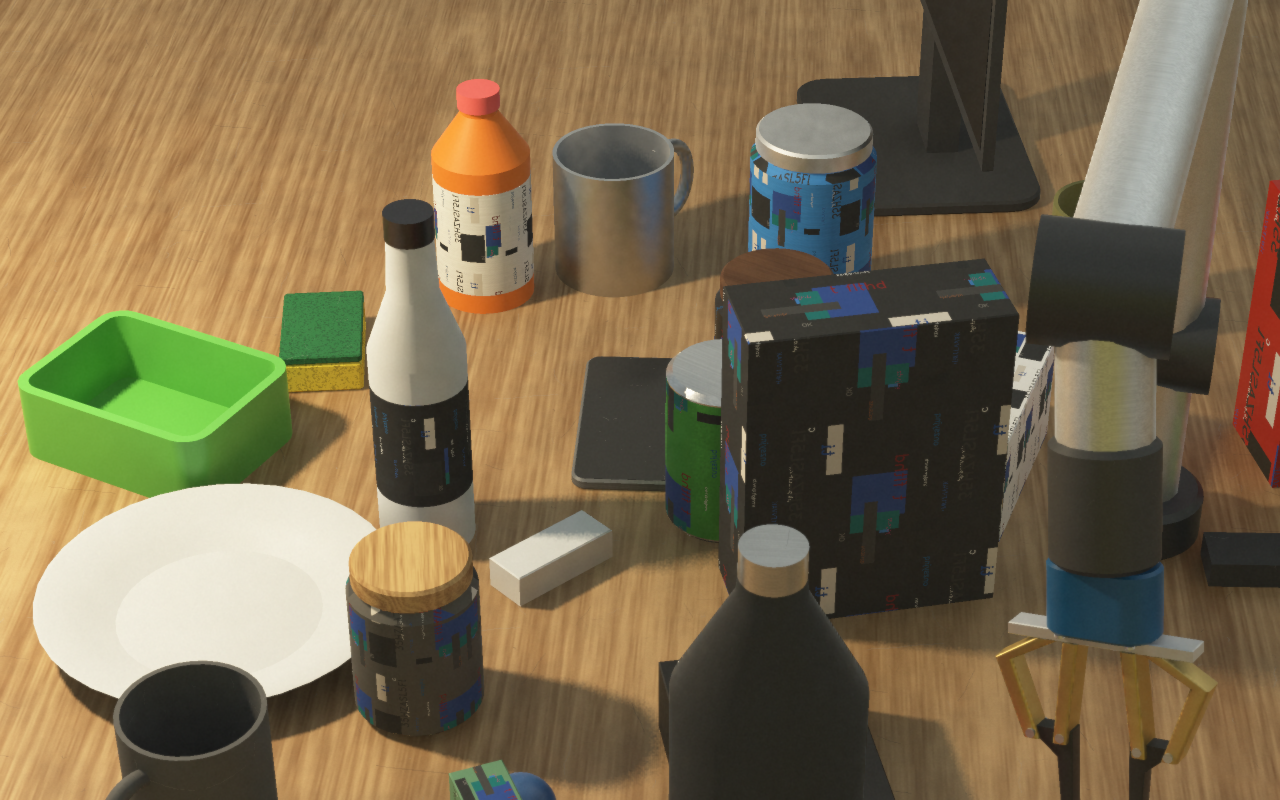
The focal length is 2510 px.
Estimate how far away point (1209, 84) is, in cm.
121.0
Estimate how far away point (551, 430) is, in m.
1.681
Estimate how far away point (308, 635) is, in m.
1.495
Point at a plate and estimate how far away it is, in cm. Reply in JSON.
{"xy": [204, 587], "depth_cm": 153.4}
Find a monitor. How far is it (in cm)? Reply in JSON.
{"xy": [933, 124], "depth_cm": 197.0}
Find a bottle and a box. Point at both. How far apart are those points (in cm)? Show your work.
Bottle: at (483, 206), depth: about 175.6 cm
Box: at (871, 429), depth: about 143.9 cm
Difference across the image: about 28.6 cm
Depth difference = 175.6 - 143.9 = 31.7 cm
Total distance = sqrt(difference across the image^2 + depth difference^2) = sqrt(28.6^2 + 31.7^2) = 42.7 cm
